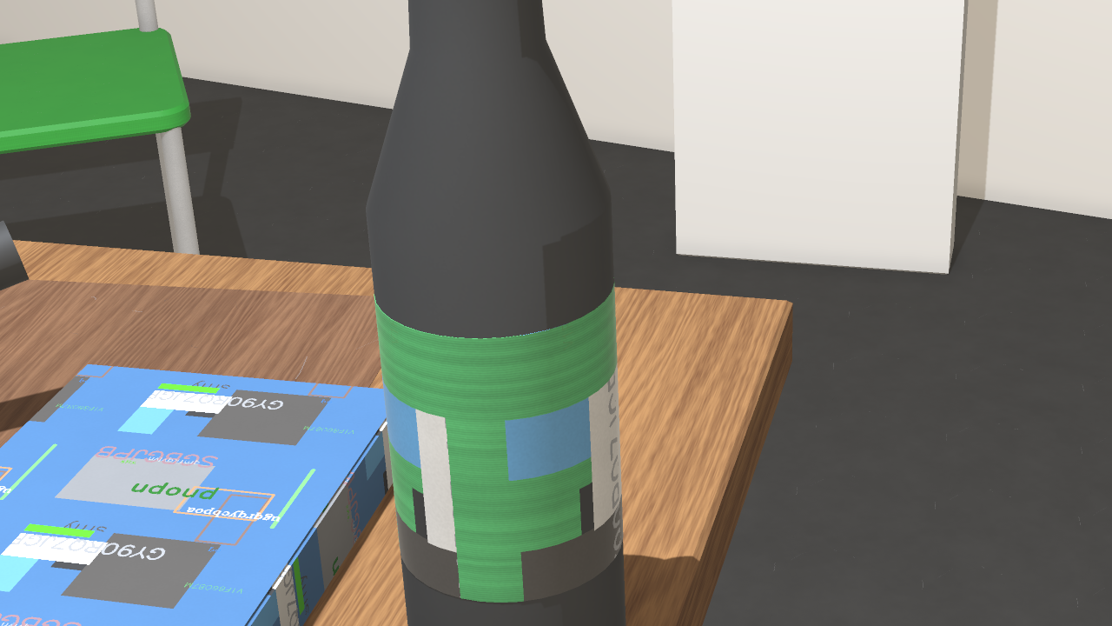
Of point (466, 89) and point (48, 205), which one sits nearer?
point (466, 89)

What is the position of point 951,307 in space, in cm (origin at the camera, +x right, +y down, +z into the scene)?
(61.2, -0.9, 269.4)

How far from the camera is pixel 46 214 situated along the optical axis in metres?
3.21

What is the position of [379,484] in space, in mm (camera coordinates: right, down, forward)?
(-57, 55, 560)

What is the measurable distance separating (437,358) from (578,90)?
119.02 inches

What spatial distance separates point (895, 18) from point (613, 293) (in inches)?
90.78

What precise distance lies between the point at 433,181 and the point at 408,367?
49mm

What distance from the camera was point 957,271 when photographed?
2.81 metres

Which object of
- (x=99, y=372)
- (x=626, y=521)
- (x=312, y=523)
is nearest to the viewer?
(x=312, y=523)

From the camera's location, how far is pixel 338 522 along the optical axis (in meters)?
0.53

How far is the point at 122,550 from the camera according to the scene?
501 mm

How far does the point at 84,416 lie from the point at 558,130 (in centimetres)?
24.4

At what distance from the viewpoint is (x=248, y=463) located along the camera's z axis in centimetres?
54.2

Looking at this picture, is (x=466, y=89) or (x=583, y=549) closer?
(x=466, y=89)

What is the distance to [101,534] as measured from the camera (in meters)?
0.51

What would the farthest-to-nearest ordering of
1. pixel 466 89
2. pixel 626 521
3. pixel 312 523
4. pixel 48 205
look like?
1. pixel 48 205
2. pixel 626 521
3. pixel 312 523
4. pixel 466 89

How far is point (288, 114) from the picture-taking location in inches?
143.83

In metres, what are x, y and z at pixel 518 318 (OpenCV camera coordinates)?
(-0.009, 0.001, 0.407)

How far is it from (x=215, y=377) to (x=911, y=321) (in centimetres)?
216.5

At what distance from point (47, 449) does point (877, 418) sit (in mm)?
1940

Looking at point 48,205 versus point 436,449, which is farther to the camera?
point 48,205

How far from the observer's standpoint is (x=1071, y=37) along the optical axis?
2.88 meters

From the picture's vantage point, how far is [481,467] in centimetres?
42.5
